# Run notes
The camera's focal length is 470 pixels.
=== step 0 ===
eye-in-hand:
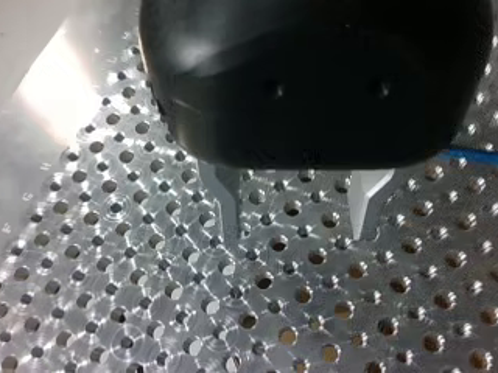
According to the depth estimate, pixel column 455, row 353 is 20 centimeters from the camera.
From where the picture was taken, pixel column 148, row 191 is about 26 centimeters away.
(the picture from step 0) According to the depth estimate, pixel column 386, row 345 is 21 centimeters from the camera.
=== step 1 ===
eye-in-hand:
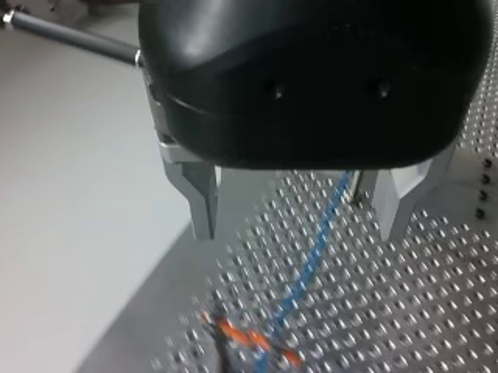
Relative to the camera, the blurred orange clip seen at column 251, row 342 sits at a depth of 36 centimeters.
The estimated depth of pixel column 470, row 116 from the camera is 61 centimeters.
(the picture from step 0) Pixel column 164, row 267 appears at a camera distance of 24 centimeters.
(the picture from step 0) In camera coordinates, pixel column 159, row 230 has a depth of 25 centimeters.
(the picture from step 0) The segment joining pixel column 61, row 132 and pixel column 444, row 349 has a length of 23 centimeters.
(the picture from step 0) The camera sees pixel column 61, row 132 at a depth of 28 centimeters.
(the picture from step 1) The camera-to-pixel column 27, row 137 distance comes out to 168 centimeters.
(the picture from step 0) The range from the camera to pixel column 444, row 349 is 20 centimeters.
